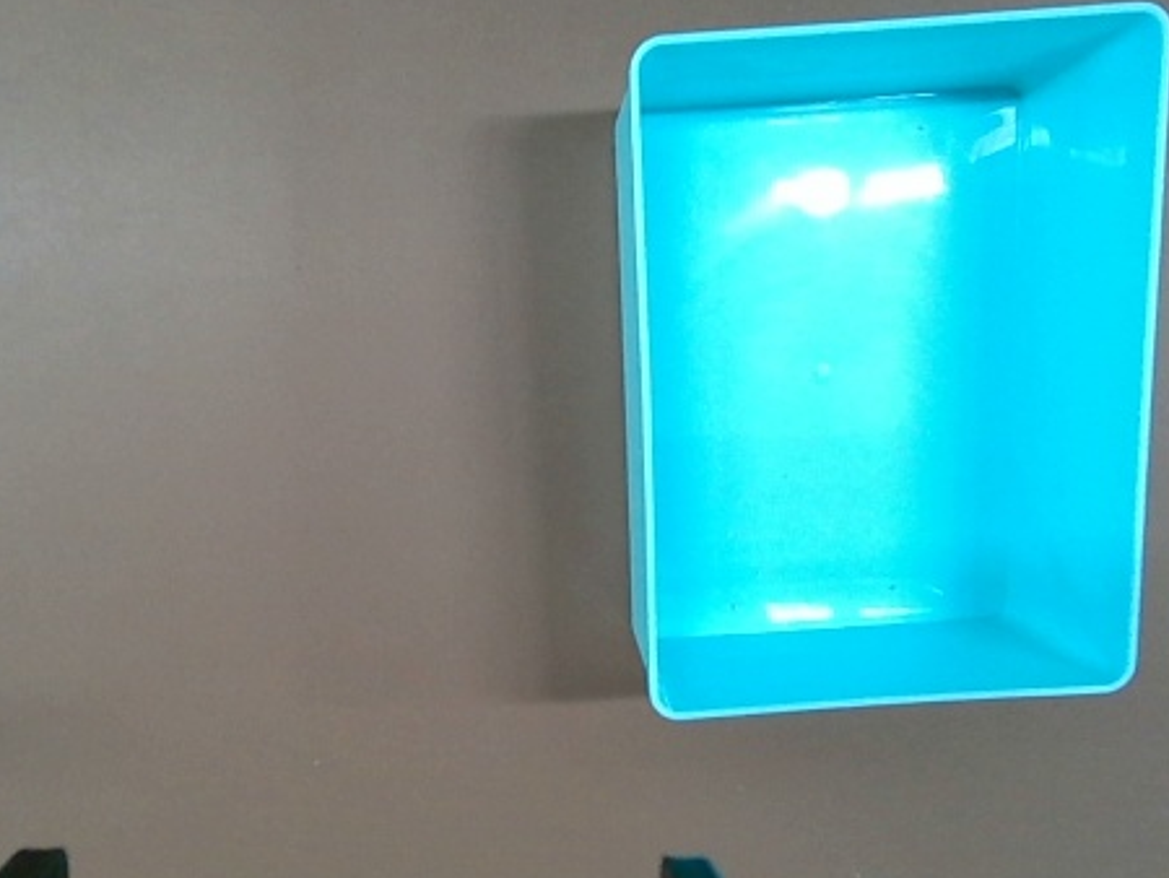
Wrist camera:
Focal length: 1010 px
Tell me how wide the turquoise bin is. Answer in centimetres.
That'd be about 24.8 cm.
